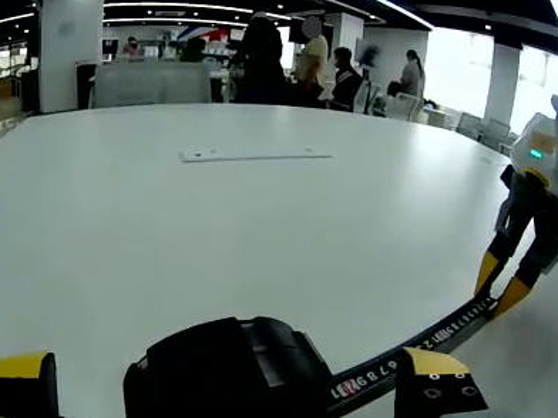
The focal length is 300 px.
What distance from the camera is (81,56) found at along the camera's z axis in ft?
11.569

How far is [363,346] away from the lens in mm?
194

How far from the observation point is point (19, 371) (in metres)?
0.057

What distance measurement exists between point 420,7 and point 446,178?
5868 millimetres

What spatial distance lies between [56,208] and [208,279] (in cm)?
22.1

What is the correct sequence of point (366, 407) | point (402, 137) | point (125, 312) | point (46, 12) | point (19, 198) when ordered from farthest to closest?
1. point (46, 12)
2. point (402, 137)
3. point (19, 198)
4. point (125, 312)
5. point (366, 407)

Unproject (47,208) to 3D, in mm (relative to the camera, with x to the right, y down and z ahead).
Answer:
(-275, -1, 286)

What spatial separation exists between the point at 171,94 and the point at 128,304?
1.031 m

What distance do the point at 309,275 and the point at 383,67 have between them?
7.060 m

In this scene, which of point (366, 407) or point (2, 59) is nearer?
point (366, 407)

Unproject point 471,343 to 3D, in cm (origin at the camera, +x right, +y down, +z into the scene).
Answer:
(16.5, 11.0, 19.7)

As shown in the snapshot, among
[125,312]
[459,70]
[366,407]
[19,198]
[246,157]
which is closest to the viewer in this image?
[366,407]

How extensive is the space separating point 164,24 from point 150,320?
6.177m

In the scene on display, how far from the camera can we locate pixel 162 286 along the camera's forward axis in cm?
21.9

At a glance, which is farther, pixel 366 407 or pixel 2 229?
pixel 2 229

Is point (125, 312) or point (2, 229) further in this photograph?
point (2, 229)

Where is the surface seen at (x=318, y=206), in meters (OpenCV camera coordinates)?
(0.049, -0.003, 0.374)

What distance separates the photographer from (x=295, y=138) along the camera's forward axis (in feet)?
2.148

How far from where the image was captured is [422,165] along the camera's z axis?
61.8 centimetres

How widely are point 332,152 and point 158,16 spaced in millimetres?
5867

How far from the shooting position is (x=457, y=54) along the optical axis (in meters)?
4.664

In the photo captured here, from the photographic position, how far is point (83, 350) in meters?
0.151

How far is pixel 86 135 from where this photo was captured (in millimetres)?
551
